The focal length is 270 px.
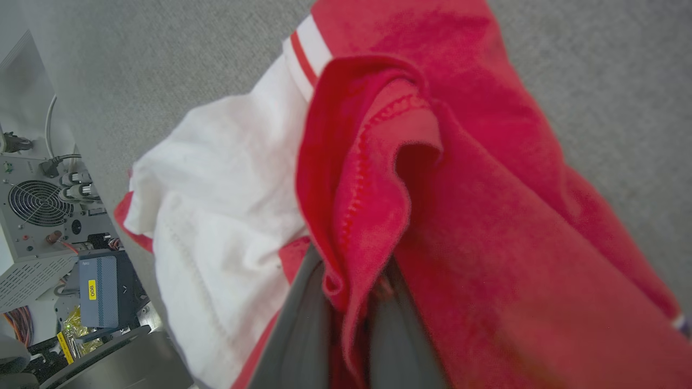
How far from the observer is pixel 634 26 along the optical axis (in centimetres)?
7.6

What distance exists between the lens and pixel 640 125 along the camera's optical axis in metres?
0.075

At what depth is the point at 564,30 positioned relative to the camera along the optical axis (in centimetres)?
8.0

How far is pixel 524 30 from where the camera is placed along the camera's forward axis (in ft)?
0.272

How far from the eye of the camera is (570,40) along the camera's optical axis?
0.262 ft

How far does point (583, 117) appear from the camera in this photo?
0.259 ft

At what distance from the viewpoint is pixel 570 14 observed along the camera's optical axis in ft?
0.263

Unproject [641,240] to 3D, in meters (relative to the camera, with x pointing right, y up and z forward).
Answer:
(0.090, -0.016, 0.076)

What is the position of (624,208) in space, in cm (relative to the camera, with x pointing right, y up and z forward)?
(8.4, -0.6, 7.6)

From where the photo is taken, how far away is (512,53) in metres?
0.084

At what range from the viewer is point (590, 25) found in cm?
7.9
